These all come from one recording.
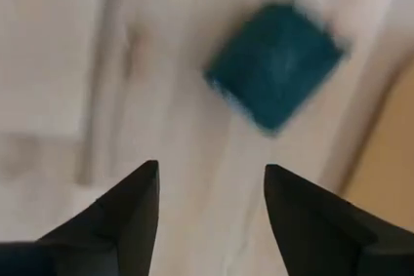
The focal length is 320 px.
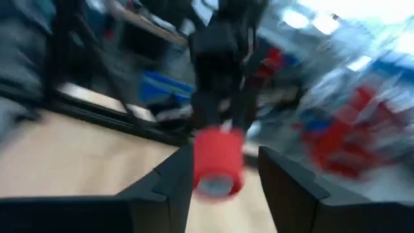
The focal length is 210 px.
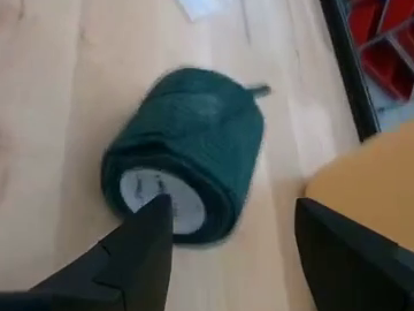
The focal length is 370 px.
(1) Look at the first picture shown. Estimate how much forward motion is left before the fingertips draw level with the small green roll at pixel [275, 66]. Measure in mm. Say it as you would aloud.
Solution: Sixty-eight millimetres.
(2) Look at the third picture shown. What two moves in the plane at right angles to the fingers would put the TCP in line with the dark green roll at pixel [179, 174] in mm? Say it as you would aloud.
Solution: Left seventeen millimetres, then up six millimetres.
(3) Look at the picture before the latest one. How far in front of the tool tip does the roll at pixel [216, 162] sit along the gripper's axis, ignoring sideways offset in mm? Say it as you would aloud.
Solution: Fifty-one millimetres.
